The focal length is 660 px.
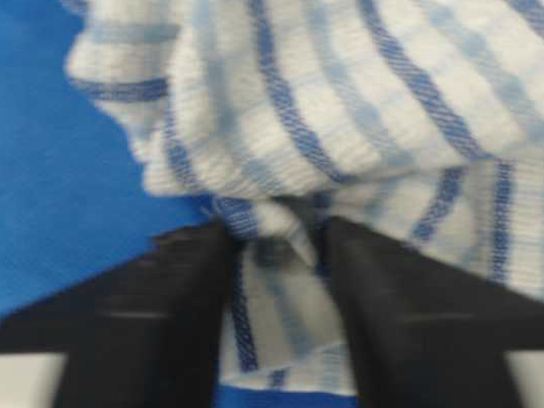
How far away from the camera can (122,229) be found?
0.174 metres

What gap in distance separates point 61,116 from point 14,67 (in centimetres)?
1.9

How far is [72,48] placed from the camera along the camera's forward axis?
0.589ft

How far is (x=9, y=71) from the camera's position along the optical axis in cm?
18.0

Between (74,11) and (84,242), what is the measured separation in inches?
2.38

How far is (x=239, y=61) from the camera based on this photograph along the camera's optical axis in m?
0.166

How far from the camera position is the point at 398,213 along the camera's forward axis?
0.554 feet

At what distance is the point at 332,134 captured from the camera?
0.161m

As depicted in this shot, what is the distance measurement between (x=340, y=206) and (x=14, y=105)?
3.59 inches

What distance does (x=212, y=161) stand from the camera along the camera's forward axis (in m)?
0.163

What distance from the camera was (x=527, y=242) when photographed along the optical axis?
0.171m

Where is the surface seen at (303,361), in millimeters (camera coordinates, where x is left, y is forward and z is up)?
(-8, 172, -41)

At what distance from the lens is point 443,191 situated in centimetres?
17.0

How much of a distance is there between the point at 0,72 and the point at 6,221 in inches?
1.59

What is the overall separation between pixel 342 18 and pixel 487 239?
0.069 meters

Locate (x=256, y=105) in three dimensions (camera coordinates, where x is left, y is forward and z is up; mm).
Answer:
(4, 165, 25)

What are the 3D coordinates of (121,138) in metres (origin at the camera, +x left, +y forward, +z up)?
(0.040, 0.177, 0.017)

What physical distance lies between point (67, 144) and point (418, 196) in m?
0.093
